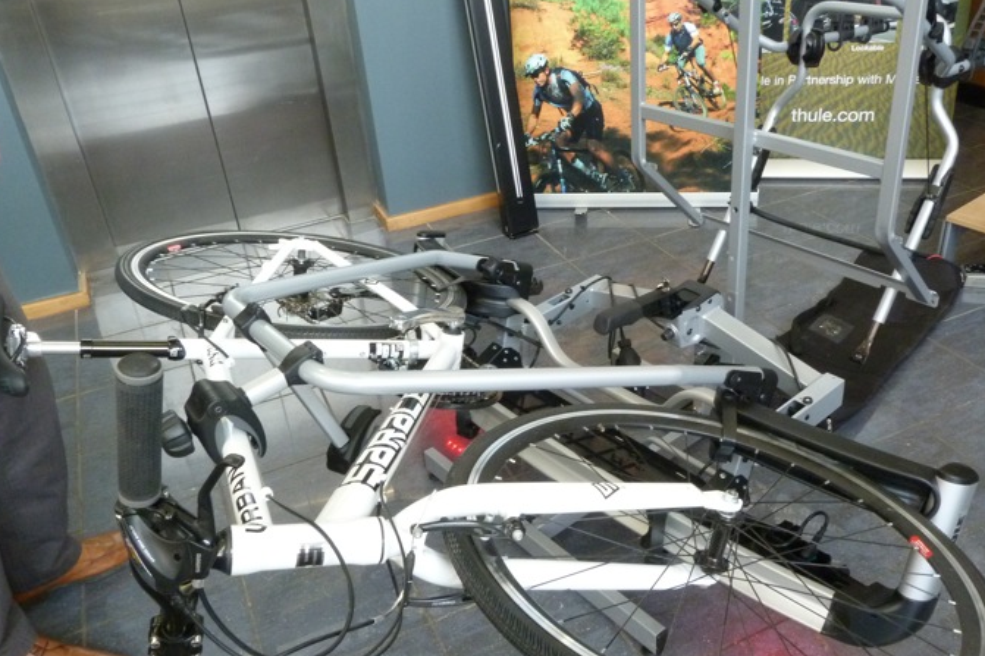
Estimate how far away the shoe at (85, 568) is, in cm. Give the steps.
Edge pixels: (16, 596), (128, 552)
True size across the line of sight: about 24.5 cm
Size in pixels = sqrt((128 - 16)^2 + (596 - 552)^2) = 120 px
Focal length: about 850 px
Distance = focal length * true size / size in pixels = 850 * 24.5 / 120 = 173.5 cm
